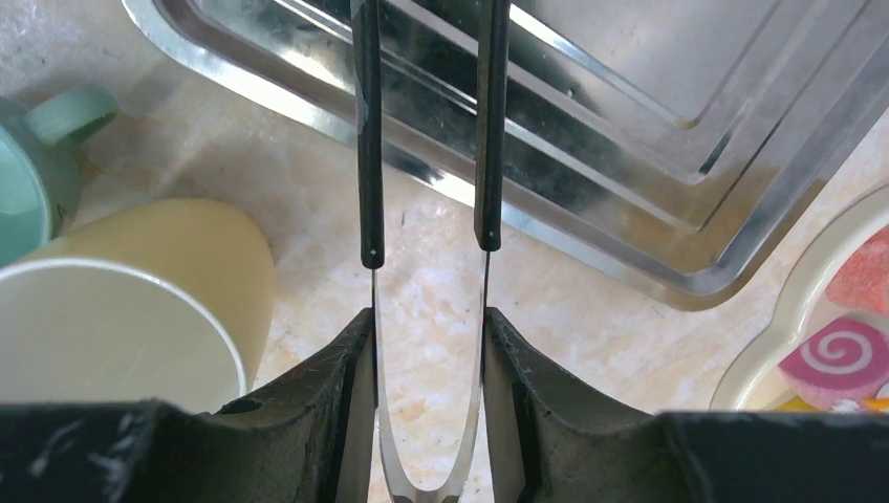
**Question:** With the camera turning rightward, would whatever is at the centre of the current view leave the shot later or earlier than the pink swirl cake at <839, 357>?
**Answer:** earlier

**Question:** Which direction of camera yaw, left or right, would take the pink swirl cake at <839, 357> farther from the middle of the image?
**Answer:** left

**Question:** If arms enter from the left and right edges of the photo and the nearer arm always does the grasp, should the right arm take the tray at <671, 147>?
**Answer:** yes

